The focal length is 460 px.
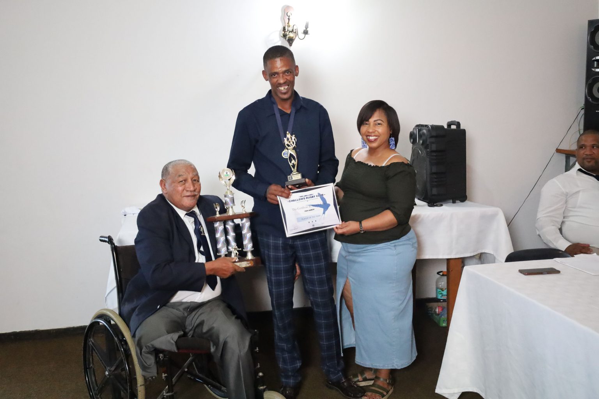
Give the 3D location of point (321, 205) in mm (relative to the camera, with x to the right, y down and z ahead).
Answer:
(107, 30, 2268)

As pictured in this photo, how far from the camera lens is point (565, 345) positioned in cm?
131

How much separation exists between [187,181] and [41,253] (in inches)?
73.4

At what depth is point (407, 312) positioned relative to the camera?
92.4 inches

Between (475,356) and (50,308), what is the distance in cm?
307

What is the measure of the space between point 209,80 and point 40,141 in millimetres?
1281

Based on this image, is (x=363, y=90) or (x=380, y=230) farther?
(x=363, y=90)

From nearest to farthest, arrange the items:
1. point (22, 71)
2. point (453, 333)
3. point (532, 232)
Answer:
point (453, 333) → point (22, 71) → point (532, 232)

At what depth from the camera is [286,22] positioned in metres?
3.23

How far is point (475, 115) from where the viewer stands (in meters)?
3.61

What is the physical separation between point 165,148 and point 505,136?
2.65 metres

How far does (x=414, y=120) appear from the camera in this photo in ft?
11.7

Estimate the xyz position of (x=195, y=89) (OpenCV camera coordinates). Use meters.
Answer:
(-0.75, -0.80, 3.33)

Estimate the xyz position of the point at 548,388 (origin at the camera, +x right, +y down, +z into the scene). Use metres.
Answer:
(0.74, 0.56, 1.37)

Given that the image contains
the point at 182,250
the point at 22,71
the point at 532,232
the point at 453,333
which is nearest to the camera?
the point at 453,333

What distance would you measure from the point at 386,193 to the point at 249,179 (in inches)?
27.7

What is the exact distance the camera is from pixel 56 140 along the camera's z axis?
129 inches

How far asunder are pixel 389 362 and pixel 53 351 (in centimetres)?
241

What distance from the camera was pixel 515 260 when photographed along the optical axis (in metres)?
2.28

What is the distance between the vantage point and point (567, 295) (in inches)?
58.7

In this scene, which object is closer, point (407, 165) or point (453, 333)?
point (453, 333)

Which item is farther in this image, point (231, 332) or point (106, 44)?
point (106, 44)

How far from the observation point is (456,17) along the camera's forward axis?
3516mm
